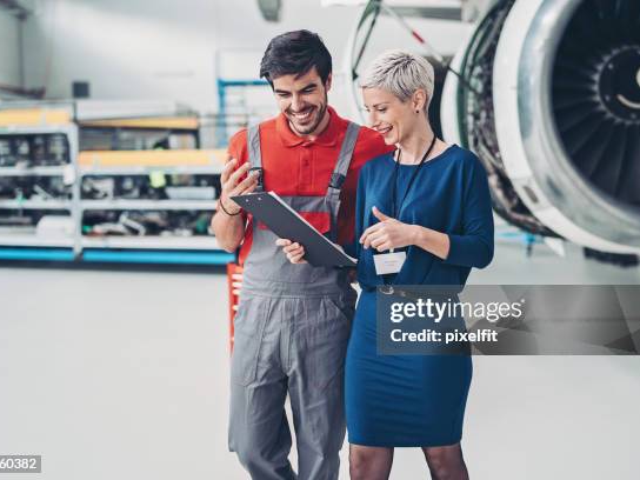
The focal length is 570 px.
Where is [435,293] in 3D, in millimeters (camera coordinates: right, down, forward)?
(247, 114, 1223)

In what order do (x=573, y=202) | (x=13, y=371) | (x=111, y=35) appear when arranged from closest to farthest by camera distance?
(x=573, y=202) < (x=13, y=371) < (x=111, y=35)

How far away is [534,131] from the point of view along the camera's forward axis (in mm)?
2188

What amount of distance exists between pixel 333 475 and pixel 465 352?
1.55 ft

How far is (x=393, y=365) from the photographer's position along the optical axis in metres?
1.25

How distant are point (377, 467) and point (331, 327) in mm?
328

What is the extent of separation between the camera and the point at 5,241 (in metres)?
5.80

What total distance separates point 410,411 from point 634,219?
143 centimetres

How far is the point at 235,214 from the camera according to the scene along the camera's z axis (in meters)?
1.36

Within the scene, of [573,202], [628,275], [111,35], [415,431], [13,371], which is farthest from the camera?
[111,35]

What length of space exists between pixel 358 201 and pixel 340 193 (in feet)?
0.26

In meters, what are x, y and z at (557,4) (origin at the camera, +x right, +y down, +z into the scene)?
(0.90, -0.90, 2.19)

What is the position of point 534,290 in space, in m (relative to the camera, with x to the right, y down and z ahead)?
(1.82, 0.43, 4.89)

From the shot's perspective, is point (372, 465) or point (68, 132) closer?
point (372, 465)

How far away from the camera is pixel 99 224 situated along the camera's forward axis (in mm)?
5952

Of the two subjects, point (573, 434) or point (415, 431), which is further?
point (573, 434)

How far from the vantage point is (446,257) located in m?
1.15

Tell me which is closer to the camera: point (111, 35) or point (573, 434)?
point (573, 434)

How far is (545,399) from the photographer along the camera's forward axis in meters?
2.53

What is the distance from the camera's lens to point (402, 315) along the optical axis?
1.24m

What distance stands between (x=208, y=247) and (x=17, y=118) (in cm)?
242

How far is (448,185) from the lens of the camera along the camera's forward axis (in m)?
1.19

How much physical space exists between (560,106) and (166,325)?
2.66 m
